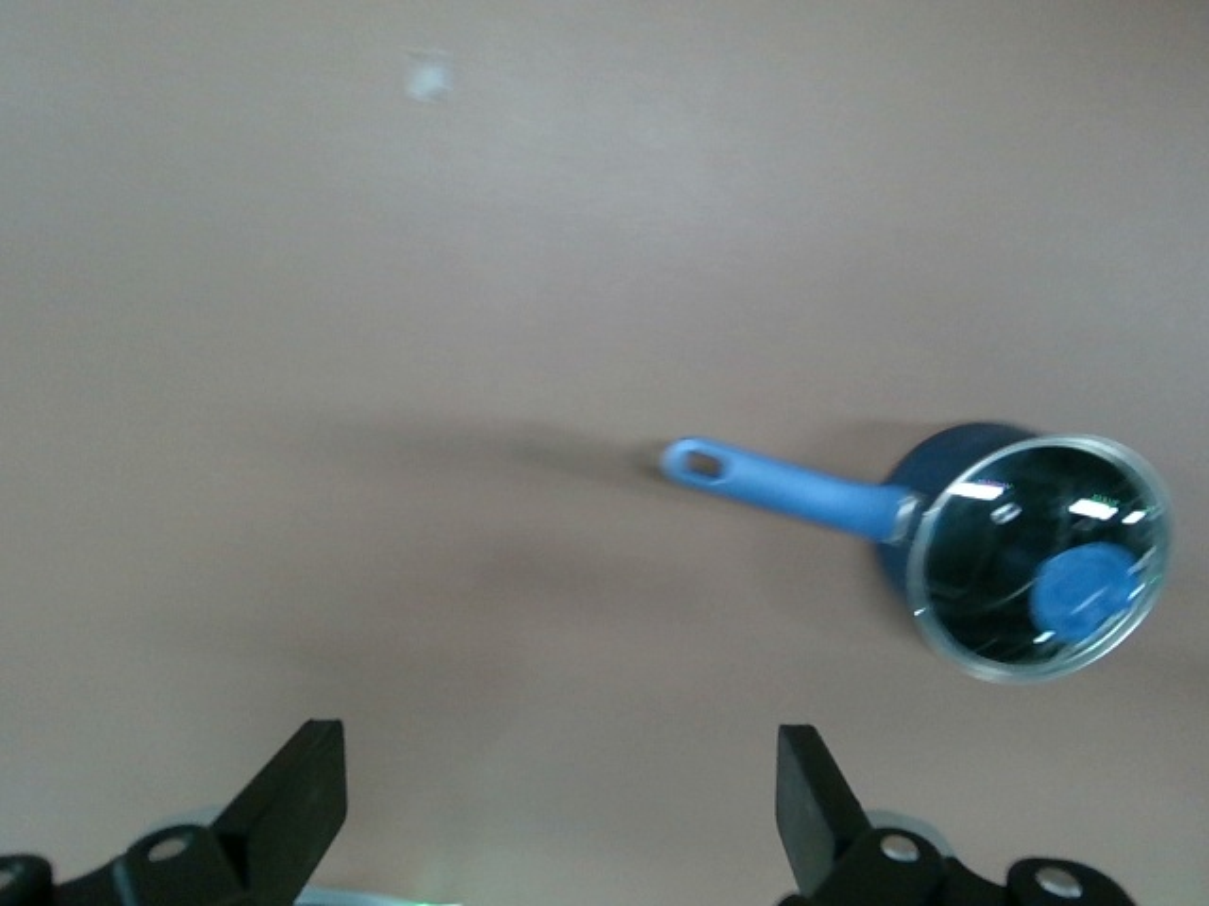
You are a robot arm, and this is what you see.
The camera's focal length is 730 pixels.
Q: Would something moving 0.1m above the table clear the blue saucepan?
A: No
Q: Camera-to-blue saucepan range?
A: 0.472m
